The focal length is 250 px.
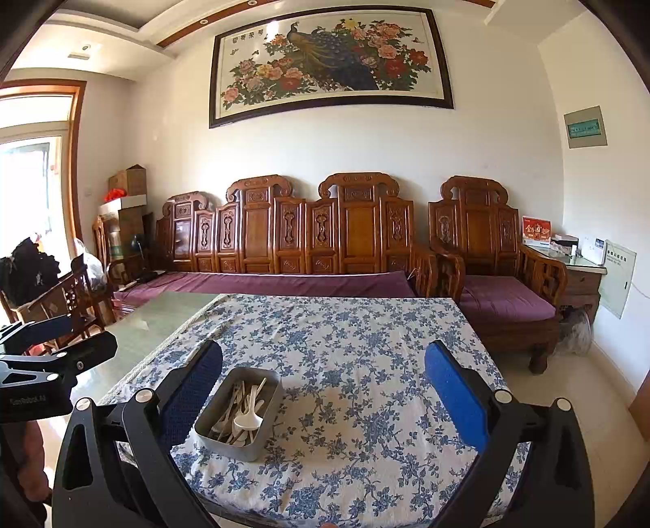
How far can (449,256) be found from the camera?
103.5 cm

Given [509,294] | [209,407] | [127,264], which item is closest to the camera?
[209,407]

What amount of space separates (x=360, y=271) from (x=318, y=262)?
279 mm

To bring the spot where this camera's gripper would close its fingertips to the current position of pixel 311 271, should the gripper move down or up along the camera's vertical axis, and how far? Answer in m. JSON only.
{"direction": "up", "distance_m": 0.057}

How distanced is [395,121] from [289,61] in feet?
2.99

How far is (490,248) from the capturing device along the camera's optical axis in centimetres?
139.2

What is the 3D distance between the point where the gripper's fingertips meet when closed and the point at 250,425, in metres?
0.36

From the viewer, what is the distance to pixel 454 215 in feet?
4.70

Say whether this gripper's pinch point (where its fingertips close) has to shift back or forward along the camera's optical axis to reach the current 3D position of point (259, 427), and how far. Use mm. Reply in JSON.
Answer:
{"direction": "forward", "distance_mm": 229}

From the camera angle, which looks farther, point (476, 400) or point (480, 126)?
point (480, 126)

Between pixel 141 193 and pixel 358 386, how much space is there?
2.41 meters

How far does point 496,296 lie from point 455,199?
707 millimetres

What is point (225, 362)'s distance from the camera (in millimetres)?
607

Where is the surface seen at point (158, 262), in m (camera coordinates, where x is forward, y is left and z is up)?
(1.875, 1.462, 0.099)

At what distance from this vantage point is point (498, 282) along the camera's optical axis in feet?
4.12

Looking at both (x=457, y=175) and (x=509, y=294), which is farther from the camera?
(x=457, y=175)

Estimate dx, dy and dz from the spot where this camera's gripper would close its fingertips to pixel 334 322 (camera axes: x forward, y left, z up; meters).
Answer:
(0.669, -0.033, -0.120)

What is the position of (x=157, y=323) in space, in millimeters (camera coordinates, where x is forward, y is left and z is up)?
(796, 636, -191)

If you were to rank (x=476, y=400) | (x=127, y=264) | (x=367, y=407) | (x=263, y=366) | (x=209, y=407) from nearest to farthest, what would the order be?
1. (x=476, y=400)
2. (x=209, y=407)
3. (x=367, y=407)
4. (x=263, y=366)
5. (x=127, y=264)

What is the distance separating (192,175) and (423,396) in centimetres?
211.3

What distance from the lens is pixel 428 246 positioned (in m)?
1.39

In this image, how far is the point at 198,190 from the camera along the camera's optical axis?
5.824 feet

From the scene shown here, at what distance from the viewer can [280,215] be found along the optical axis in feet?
5.41

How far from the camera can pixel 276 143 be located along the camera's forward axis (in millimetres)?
1573

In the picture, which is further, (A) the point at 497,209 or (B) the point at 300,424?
(A) the point at 497,209

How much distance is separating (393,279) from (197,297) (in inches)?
41.54

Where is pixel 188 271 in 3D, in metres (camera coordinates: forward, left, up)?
(1.827, 1.094, 0.025)
